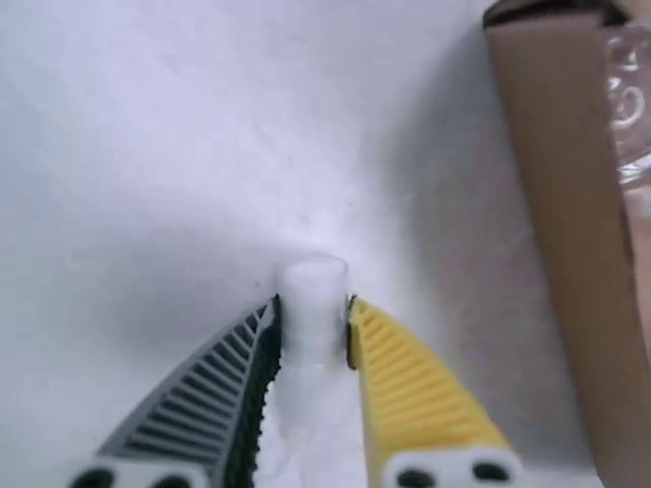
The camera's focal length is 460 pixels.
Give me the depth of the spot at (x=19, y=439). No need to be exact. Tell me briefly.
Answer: 15 centimetres.
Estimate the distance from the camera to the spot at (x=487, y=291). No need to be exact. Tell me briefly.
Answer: Depth: 13 centimetres.
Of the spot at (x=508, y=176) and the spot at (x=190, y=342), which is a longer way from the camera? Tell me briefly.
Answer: The spot at (x=190, y=342) is the farther one.
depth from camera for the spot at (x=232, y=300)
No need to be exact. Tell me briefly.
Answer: Roughly 13 centimetres from the viewpoint.
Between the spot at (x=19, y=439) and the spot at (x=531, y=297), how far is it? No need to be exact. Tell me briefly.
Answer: They're about 17 centimetres apart.
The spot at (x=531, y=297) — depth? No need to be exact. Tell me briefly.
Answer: Roughly 13 centimetres.
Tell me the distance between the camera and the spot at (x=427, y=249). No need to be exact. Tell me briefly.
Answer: I'd estimate 12 centimetres.
